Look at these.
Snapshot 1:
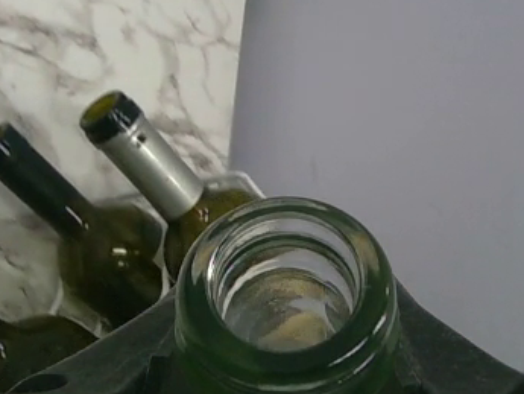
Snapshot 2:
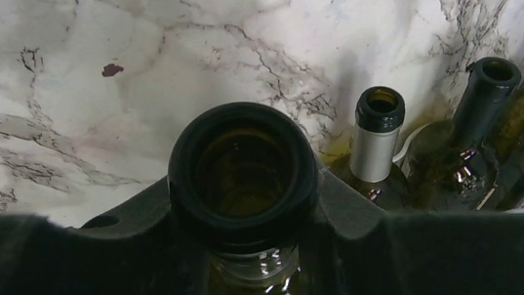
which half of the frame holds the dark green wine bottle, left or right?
right
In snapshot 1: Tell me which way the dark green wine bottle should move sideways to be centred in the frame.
right
